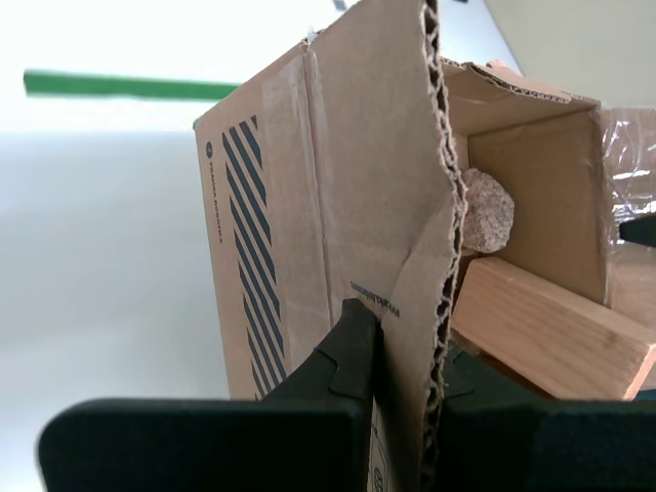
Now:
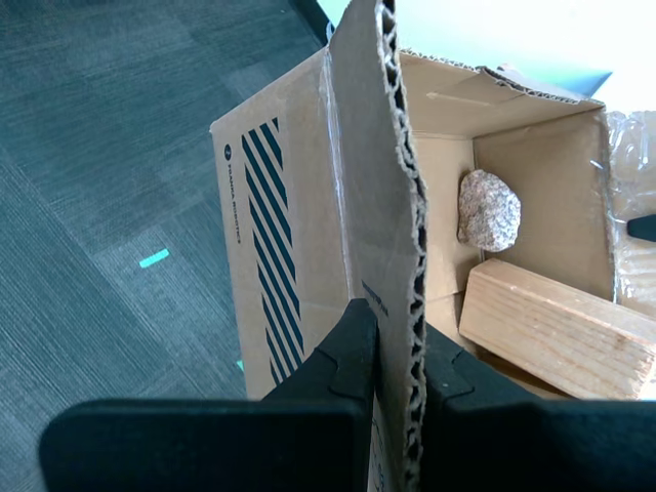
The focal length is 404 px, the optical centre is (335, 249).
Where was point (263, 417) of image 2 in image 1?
on the gripper
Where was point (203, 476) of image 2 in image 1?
on the gripper
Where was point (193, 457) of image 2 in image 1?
on the gripper
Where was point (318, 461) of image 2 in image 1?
on the gripper
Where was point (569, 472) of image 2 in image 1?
on the gripper
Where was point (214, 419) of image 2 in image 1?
on the gripper
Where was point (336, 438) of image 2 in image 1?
on the gripper
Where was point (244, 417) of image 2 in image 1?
on the gripper
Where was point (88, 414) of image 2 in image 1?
on the gripper
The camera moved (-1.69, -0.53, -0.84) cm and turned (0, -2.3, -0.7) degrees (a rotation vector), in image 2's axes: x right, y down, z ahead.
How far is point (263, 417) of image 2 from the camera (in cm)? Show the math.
Match in image 1: it moves with the camera, so can't triangulate
Estimated depth: about 3.4 cm
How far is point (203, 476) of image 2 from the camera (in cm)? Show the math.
Match in image 1: it moves with the camera, so can't triangulate
Estimated depth: about 3.6 cm
